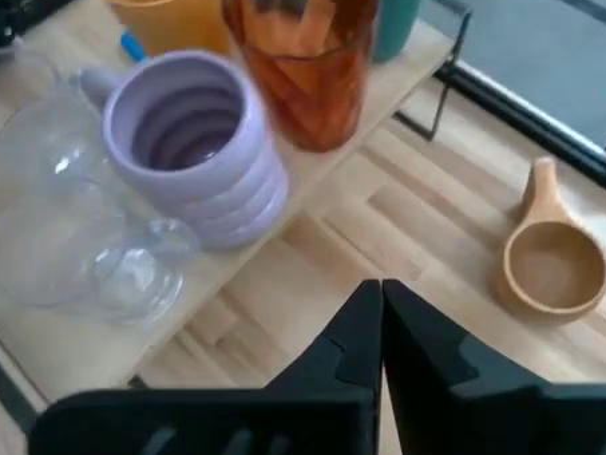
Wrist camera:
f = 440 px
- The lavender mug seen at 197,141 is how far from pixel 250,24? In cm, please.
- roughly 8.1 cm
- Say whether pixel 474,55 is located less than 65 cm from the camera that shot this.
- no
- Please determine how far apart pixel 304,297 and pixel 274,150 are. In cm, please.
- Roughly 21.4 cm.
- Which of the two, pixel 68,390 or pixel 213,383, is further from the camera?
- Pixel 213,383, by depth.
- So is the lavender mug seen at 197,141 further from the camera than 14 cm, would you say?
- yes
